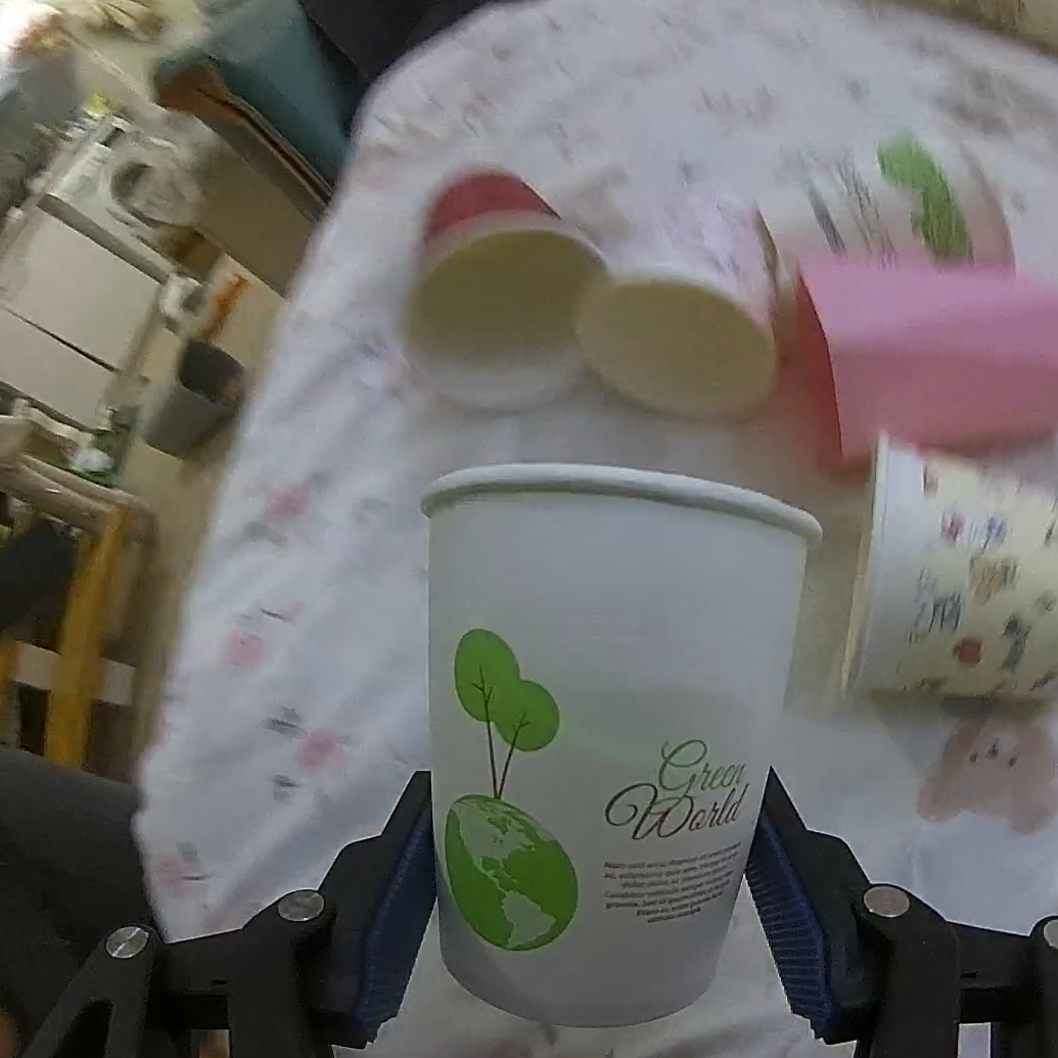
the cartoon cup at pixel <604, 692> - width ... 4.8 cm.
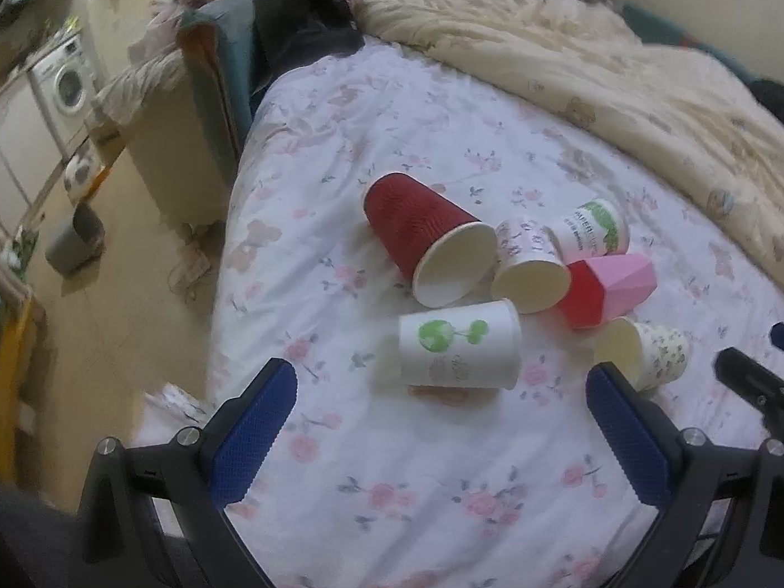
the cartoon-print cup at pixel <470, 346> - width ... 5.7 cm.
